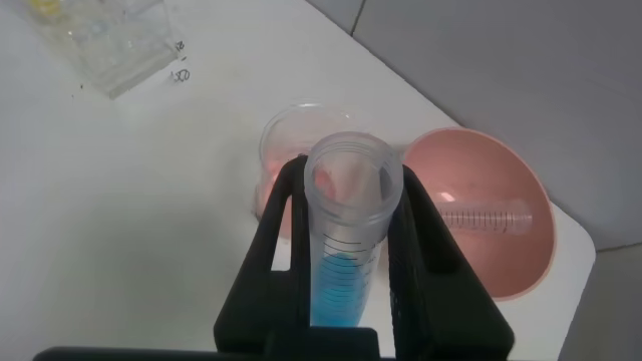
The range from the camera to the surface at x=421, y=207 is 9.8cm.
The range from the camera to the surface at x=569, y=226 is 37.7cm.
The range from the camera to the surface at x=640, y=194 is 31.3cm.
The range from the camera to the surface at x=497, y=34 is 29.7cm.
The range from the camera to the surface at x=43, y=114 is 29.3cm.
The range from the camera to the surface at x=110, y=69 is 29.6cm.
